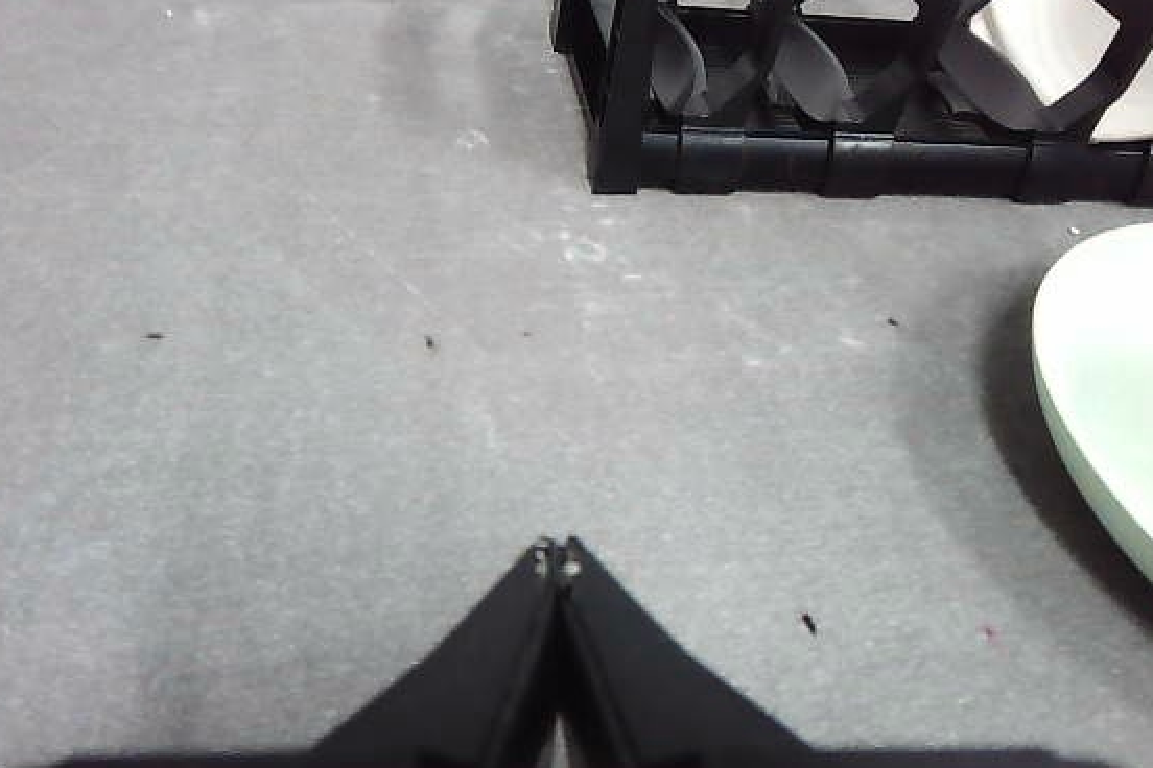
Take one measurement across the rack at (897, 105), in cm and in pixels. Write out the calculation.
Actual size: about 22.5 cm
Edges: (552, 31), (1151, 47)
Size in the image = sqrt((1151 - 552)^2 + (47 - 31)^2) = 599 px
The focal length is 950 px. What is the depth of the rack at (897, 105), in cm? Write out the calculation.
Depth = focal length * actual size / size in the image = 950 * 22.5 / 599 = 35.7 cm
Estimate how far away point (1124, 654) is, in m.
0.223
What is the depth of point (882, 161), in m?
0.346
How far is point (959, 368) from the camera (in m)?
0.290
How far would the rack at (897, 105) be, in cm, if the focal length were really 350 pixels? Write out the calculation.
Depth = focal length * actual size / size in the image = 350 * 22.5 / 599 = 13.1 cm
